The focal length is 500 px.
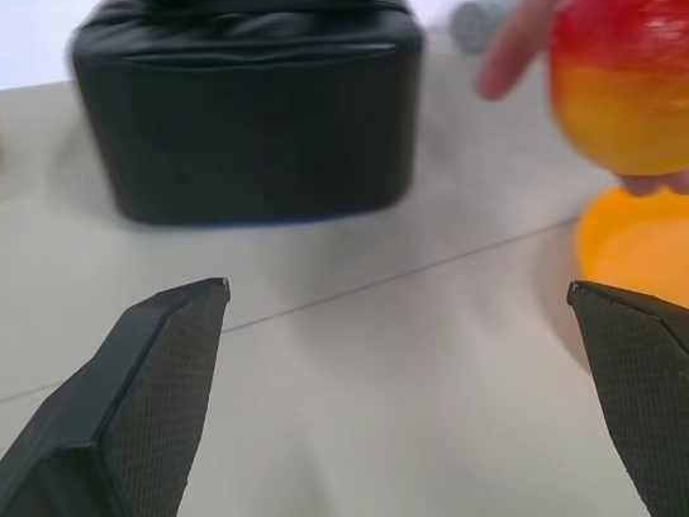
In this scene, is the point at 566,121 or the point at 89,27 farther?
the point at 89,27

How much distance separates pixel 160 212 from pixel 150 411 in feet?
0.869

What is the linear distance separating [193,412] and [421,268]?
0.699 feet

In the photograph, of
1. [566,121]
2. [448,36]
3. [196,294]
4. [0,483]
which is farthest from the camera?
[448,36]

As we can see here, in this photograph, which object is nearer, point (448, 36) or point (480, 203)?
point (480, 203)

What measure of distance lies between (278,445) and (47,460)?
0.154 metres

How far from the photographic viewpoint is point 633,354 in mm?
79

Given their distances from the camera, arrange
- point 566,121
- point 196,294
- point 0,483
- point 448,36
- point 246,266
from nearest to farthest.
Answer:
point 0,483, point 196,294, point 566,121, point 246,266, point 448,36

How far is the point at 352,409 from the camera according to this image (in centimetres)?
21.2

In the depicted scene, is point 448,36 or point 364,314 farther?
point 448,36

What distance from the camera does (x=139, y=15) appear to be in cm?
27.6

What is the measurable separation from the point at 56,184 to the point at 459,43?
16.79 inches

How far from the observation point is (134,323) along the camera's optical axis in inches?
2.95

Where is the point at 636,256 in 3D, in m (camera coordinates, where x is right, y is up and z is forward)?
(0.164, 0.001, 0.275)

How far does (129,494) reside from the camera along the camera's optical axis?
0.061m

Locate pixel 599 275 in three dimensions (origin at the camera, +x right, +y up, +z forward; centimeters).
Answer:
(13.6, -0.9, 26.3)

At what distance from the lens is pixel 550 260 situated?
0.929ft

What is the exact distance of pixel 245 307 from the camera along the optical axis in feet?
0.865

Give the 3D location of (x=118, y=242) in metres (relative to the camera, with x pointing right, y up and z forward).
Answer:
(-0.140, 0.010, 0.310)

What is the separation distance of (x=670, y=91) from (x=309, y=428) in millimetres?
170

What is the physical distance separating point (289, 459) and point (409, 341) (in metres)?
0.080

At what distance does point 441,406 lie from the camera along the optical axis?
0.694ft

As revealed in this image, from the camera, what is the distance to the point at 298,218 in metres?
0.317
